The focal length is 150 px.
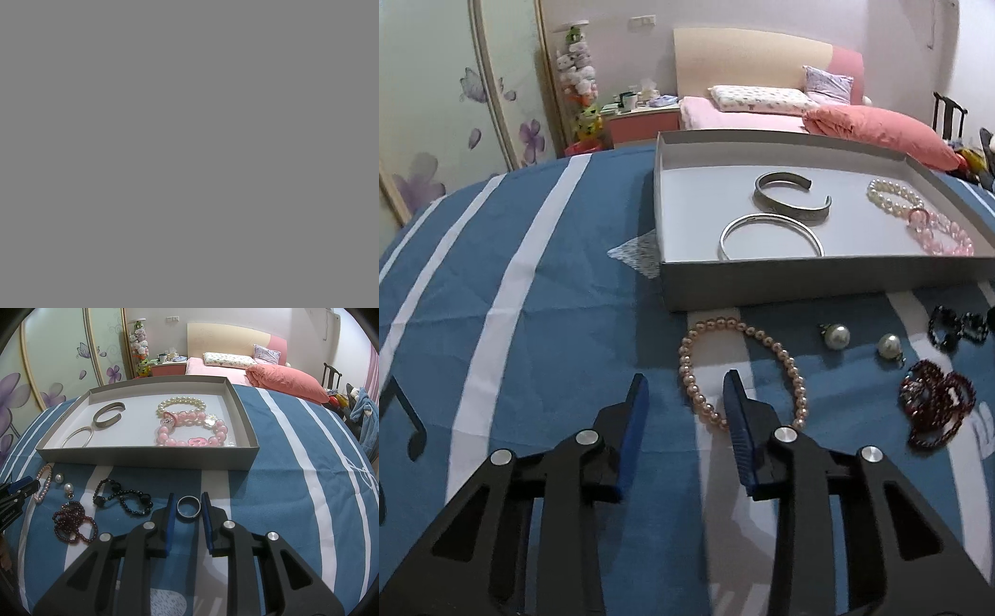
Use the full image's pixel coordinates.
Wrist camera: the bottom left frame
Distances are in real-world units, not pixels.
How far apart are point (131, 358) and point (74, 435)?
2.074 meters

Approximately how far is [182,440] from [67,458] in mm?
158

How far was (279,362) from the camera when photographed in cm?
141.4

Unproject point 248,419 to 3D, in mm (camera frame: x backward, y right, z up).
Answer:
(-147, 66, 48)

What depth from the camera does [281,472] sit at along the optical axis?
142mm

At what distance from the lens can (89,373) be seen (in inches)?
38.20

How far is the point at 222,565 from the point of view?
0.293ft

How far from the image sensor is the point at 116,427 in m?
0.199

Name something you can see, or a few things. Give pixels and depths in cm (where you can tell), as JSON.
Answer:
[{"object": "black bead bracelet", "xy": [123, 497]}, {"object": "white pearl bracelet", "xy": [182, 400]}, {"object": "nightstand", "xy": [168, 367], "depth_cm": 152.8}, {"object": "dark red bead bracelet", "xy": [73, 523]}, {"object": "silver ring", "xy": [188, 509]}, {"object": "bed", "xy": [227, 374], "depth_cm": 117.8}]

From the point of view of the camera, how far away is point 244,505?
0.397ft

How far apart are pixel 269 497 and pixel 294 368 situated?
2636 mm

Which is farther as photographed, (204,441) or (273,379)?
(273,379)

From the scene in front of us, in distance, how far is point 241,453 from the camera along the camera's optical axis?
124mm

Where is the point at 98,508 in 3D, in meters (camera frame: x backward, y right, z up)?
(-0.120, -0.090, -0.046)

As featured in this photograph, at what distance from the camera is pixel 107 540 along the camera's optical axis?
0.199 ft

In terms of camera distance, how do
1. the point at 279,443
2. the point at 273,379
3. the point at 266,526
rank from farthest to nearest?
the point at 273,379 → the point at 279,443 → the point at 266,526

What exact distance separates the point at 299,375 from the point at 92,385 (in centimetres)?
188.8

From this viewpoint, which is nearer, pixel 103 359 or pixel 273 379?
pixel 273 379
